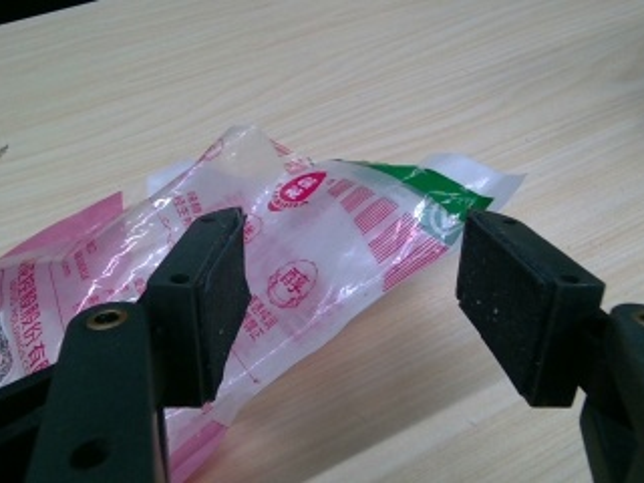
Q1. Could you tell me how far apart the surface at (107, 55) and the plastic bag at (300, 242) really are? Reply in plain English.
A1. About 30.0 centimeters apart.

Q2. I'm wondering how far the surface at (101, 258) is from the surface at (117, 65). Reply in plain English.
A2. Looks like 25.2 centimeters.

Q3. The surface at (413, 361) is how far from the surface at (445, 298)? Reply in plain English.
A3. Roughly 3.3 centimeters.

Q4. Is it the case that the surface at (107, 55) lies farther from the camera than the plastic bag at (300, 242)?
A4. yes

